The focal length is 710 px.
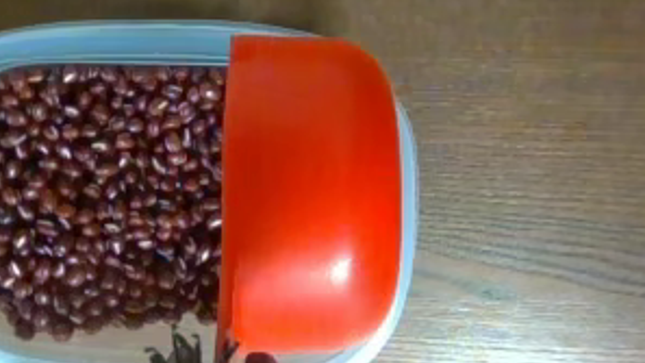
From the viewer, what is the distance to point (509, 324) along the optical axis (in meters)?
0.309

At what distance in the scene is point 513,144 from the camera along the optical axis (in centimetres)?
29.3

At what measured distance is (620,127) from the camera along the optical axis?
29.3cm

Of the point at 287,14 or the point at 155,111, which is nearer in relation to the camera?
the point at 155,111

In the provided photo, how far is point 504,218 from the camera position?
299mm

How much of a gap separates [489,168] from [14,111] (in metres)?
0.184

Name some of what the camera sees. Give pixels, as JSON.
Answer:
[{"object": "red scoop", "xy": [302, 192]}]

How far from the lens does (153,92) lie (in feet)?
0.758

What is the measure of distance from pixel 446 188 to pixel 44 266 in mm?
159

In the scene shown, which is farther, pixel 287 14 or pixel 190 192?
pixel 287 14

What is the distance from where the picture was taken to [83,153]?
0.232 meters

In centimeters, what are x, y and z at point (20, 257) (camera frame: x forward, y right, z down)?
(23.2, -10.3, 2.6)

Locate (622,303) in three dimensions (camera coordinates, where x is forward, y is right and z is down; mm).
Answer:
(309, 121, 49)

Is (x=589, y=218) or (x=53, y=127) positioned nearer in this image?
(x=53, y=127)

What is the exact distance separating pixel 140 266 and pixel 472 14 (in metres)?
0.159

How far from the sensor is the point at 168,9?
275mm

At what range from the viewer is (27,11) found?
0.894 feet

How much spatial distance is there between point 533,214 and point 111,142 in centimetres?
17.1
